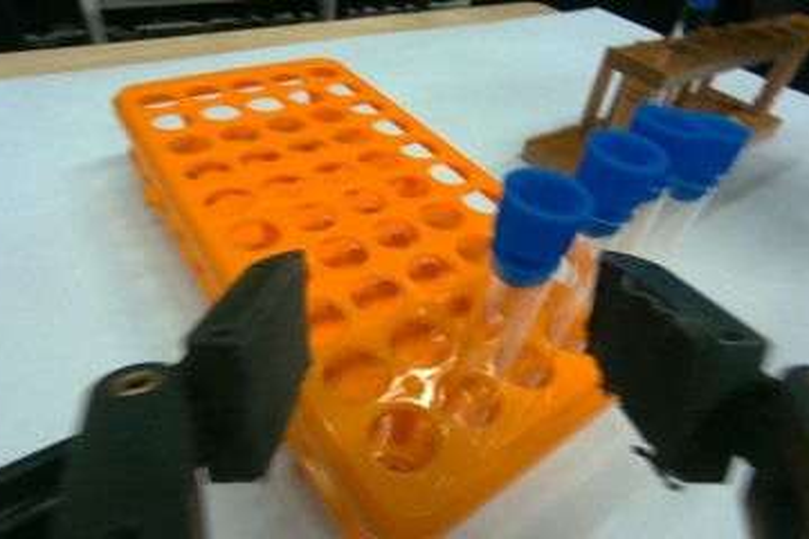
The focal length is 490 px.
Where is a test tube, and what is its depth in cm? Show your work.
Position in the image: (726, 135)
Edge pixels: (676, 244), (722, 117)
Size in pixels = sqrt((722 - 676)^2 + (244 - 117)^2) = 135 px
True size: about 3.6 cm
Distance = focal length * true size / size in pixels = 490 * 3.6 / 135 = 13.1 cm
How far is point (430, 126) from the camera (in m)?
0.346
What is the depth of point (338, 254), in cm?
17.5
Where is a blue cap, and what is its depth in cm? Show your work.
Position in the image: (544, 203)
Edge pixels: (499, 276), (560, 174)
Size in pixels = sqrt((560 - 499)^2 + (276 - 174)^2) = 119 px
True size: about 2.2 cm
Distance = focal length * true size / size in pixels = 490 * 2.2 / 119 = 9.1 cm
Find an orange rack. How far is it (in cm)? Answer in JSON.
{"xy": [286, 162], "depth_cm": 20.7}
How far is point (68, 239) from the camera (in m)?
0.225
